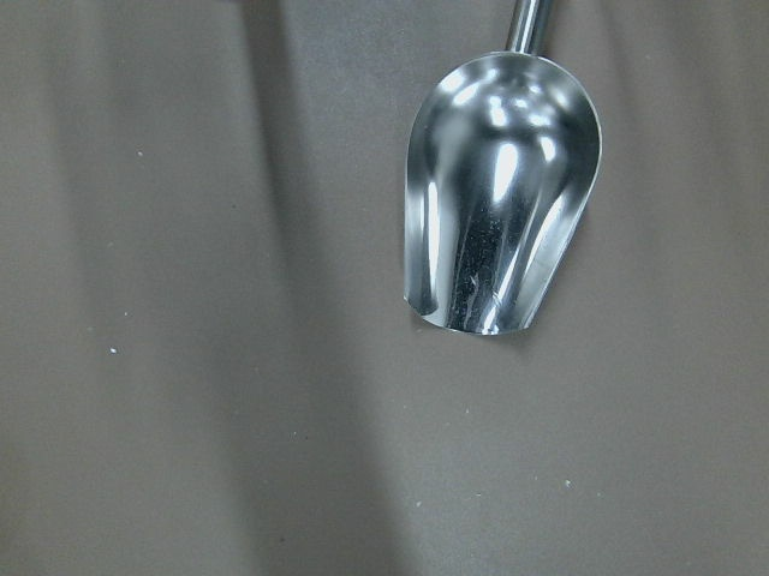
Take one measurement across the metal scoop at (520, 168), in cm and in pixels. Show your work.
Real size ≈ 9.6 cm
Endpoints: (408, 146), (592, 183)
Apparent size = √((592 - 408)² + (183 - 146)²) = 188 px
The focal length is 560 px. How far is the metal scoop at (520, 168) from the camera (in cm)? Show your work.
Distance from the camera = focal length × real size / apparent size = 560 × 9.6 / 188 = 28.6 cm
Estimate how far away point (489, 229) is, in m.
0.293
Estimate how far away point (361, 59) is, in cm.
32.1
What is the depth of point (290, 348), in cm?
32.4
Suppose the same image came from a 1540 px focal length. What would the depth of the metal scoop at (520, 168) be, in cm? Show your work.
Distance from the camera = focal length × real size / apparent size = 1540 × 9.6 / 188 = 78.6 cm
